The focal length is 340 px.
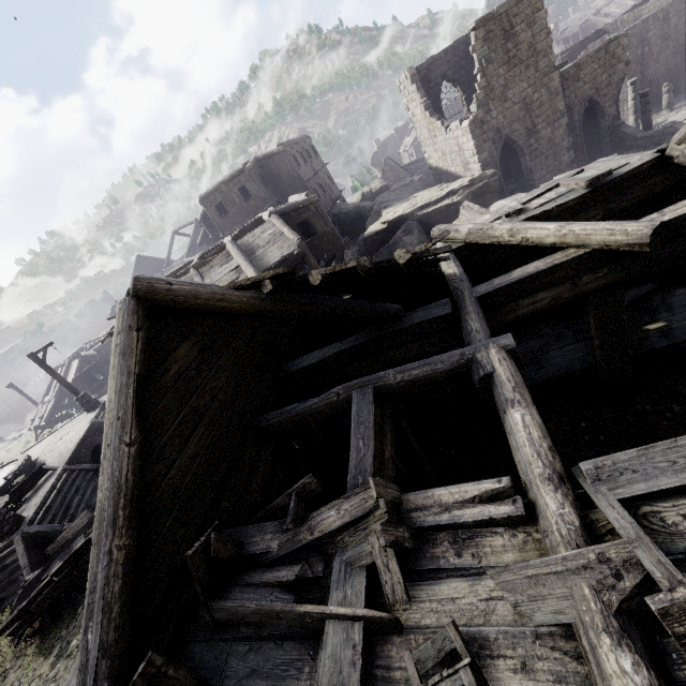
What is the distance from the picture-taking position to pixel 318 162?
104 ft

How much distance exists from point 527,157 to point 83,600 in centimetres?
2890

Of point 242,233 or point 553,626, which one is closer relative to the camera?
point 553,626

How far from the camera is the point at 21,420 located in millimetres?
59156

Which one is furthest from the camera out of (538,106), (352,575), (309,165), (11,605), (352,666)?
(309,165)

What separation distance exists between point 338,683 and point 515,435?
2.73 m

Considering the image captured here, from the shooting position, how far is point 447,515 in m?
3.39

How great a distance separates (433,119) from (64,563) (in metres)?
27.7

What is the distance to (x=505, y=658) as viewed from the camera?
8.23ft

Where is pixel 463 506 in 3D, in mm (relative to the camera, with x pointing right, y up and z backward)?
(1185, -1607, -3371)

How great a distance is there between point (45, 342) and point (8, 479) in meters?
79.7

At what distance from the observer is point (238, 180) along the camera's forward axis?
2422cm

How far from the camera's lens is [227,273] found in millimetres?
15281

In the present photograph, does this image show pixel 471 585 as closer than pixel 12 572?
Yes

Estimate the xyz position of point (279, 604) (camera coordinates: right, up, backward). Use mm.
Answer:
(-645, -2640, -3469)

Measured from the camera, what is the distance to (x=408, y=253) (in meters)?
5.00

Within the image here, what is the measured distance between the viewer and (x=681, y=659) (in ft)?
6.82

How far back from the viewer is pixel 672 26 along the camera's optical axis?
93.4 feet

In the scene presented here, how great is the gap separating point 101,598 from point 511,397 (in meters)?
4.90

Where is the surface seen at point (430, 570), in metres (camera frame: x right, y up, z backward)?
(0.83, -2.16, -3.25)

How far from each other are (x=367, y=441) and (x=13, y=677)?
1323 cm

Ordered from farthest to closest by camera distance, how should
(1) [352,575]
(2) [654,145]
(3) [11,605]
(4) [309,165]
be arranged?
(4) [309,165]
(2) [654,145]
(3) [11,605]
(1) [352,575]

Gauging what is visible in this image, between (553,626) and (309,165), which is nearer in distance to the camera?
(553,626)
